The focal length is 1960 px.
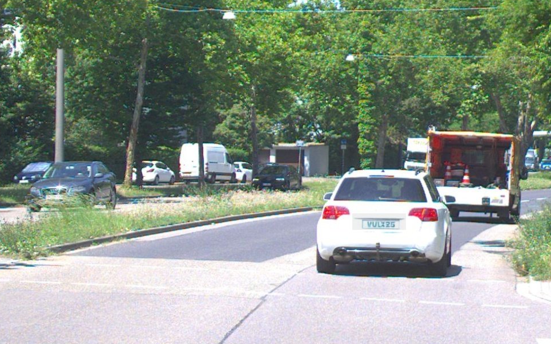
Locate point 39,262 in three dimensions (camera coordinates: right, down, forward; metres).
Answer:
(-3.20, 1.22, 26.70)

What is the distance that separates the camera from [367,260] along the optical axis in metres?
25.8

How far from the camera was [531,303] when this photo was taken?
21663 millimetres

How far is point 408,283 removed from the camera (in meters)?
24.2

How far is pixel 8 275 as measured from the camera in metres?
23.4

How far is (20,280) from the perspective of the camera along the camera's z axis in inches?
894

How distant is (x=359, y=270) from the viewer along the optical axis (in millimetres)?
26747

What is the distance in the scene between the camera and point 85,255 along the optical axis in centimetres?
2827

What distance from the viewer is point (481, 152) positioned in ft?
174

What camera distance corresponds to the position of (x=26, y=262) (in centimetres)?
2659
